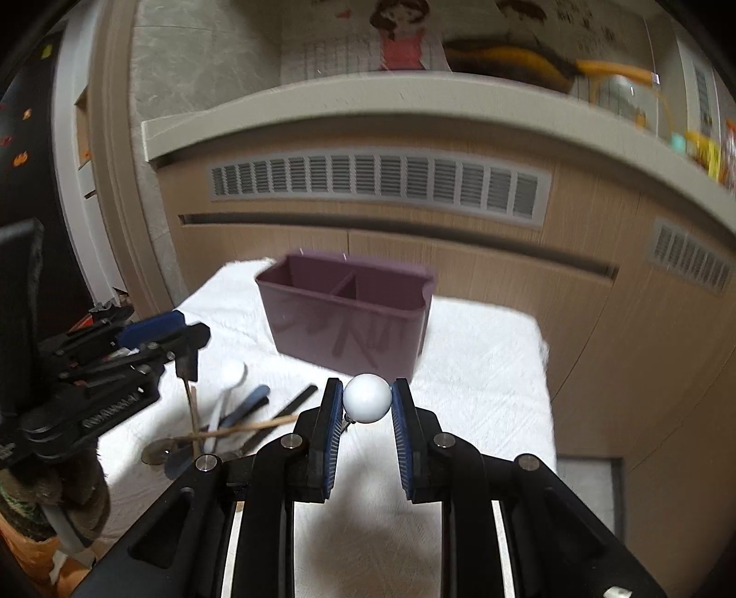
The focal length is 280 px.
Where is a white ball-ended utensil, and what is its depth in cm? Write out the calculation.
Pixel: (366, 397)
Edges: (367, 373), (367, 423)
Size in pixels = 423 − 373 = 50 px
Real size ≈ 2.1 cm
Distance from the camera = focal length × real size / size in pixels = 280 × 2.1 / 50 = 11.8 cm
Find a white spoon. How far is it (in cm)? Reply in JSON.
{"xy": [230, 373], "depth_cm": 31.4}
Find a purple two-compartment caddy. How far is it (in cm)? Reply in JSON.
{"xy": [345, 322], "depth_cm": 26.7}
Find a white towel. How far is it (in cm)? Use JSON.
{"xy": [478, 358], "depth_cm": 33.1}
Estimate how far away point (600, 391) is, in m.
0.418
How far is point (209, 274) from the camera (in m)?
0.606
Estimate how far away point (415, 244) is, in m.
0.407
